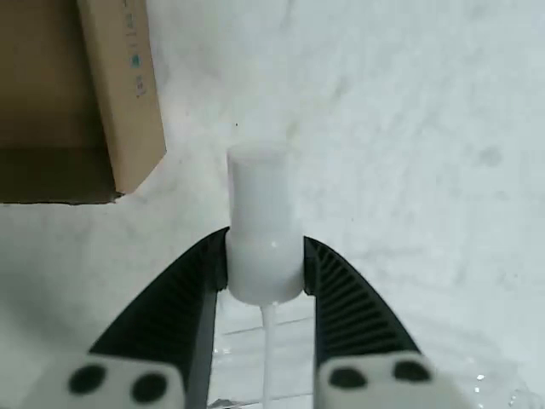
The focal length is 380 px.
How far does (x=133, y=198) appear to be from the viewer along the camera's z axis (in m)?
0.205

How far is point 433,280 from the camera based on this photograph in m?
0.219

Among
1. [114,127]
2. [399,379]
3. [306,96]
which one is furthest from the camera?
[306,96]

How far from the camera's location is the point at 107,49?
12.5 centimetres

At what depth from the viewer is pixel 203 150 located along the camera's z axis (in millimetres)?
194

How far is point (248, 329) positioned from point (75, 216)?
11.9 centimetres

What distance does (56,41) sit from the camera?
0.166 metres

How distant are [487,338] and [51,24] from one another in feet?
0.918

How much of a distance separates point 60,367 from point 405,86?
0.168 m

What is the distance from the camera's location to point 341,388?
73 mm

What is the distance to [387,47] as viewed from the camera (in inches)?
6.74

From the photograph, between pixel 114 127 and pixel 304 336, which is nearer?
pixel 114 127

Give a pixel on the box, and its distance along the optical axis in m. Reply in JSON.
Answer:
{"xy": [118, 102], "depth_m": 0.134}

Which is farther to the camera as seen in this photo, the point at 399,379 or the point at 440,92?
the point at 440,92

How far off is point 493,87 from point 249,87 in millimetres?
113

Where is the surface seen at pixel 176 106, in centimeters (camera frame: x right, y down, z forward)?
(-5.0, -4.7, 18.6)

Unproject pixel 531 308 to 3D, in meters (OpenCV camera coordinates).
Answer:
(0.146, 0.061, 0.224)

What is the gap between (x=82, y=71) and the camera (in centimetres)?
17.5
